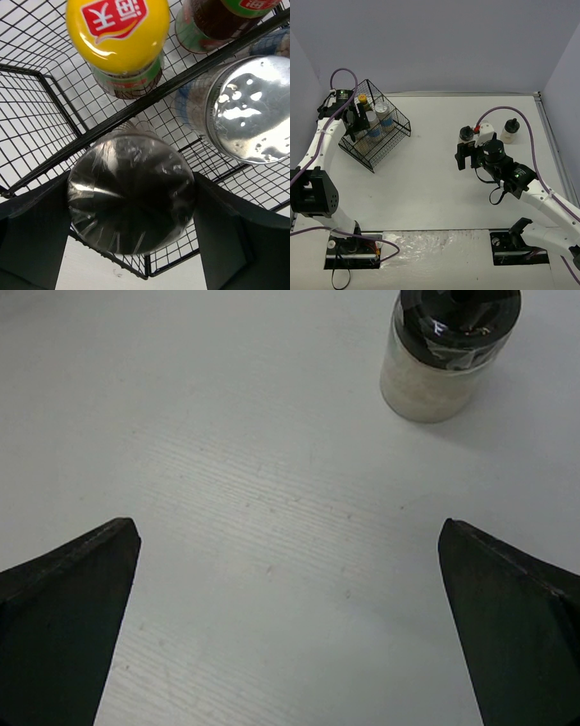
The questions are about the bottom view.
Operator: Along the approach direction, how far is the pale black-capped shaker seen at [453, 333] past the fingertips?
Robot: 13cm
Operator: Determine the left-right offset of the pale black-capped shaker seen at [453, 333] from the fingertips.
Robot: right: 8cm
